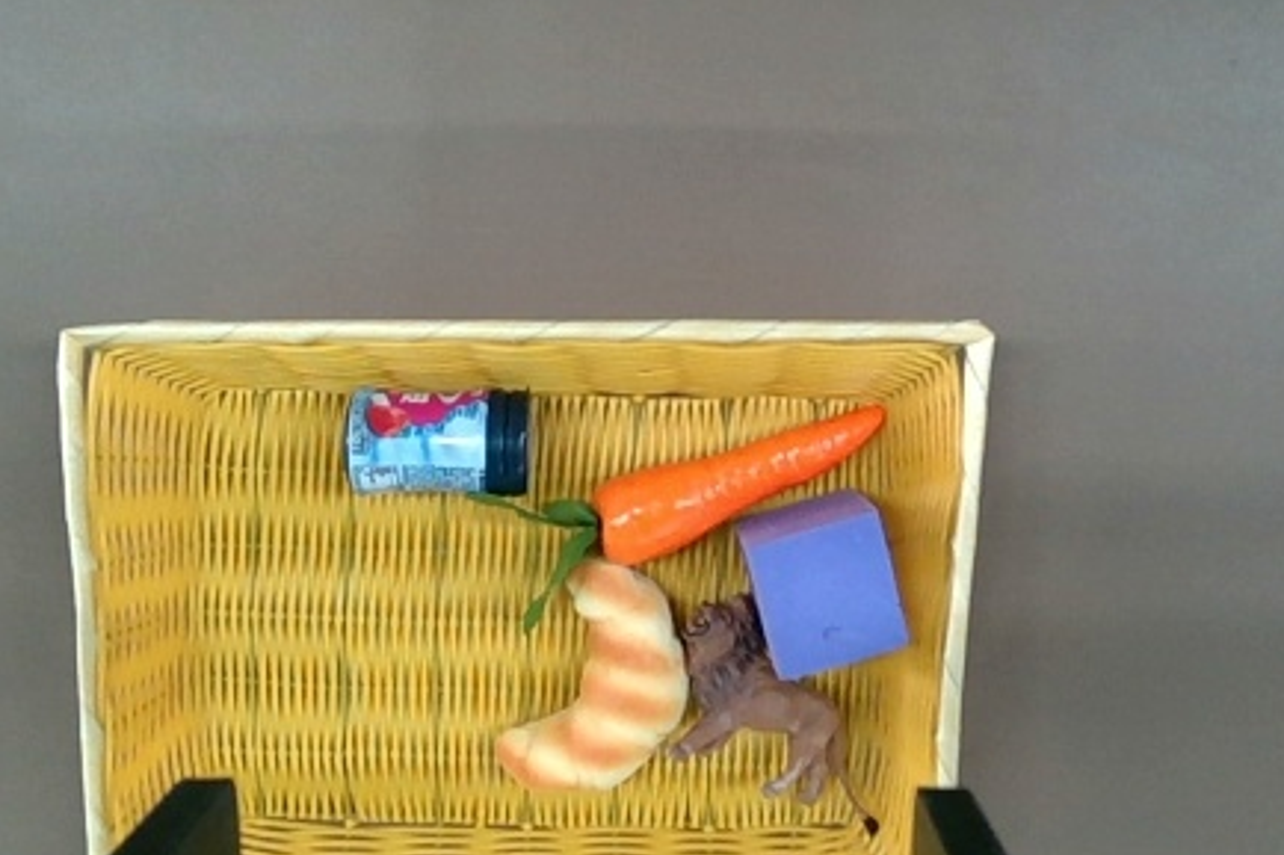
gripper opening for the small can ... 4 cm.
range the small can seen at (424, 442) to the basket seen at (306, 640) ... 13 cm.
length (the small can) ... 8 cm.
